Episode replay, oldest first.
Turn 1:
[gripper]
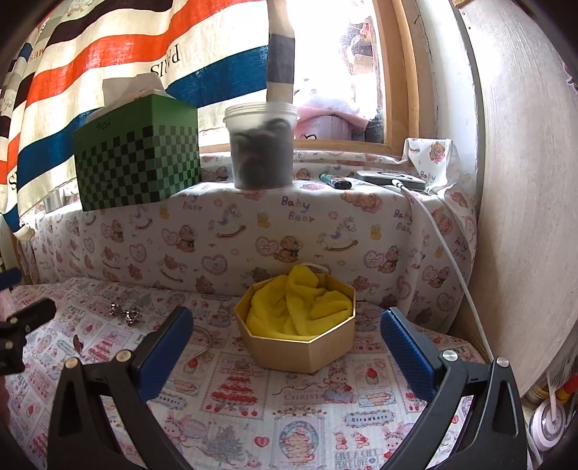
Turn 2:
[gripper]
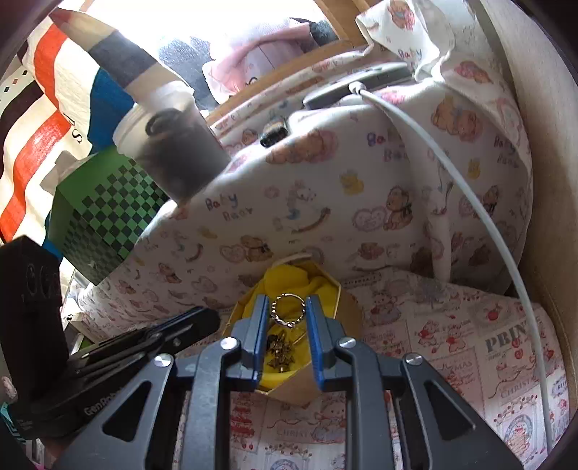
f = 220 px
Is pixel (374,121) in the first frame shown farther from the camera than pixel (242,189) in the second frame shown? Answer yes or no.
yes

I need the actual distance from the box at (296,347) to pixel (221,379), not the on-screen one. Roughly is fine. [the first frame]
approx. 8 cm

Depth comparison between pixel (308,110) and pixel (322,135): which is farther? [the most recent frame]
pixel (308,110)

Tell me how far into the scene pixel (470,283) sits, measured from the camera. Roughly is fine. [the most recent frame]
approx. 20 cm

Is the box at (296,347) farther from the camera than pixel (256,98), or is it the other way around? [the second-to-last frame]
pixel (256,98)

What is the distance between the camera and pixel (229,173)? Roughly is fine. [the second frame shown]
approx. 17 cm

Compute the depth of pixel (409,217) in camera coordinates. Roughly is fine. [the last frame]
approx. 16 cm

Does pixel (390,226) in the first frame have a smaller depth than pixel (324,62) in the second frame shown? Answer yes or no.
no

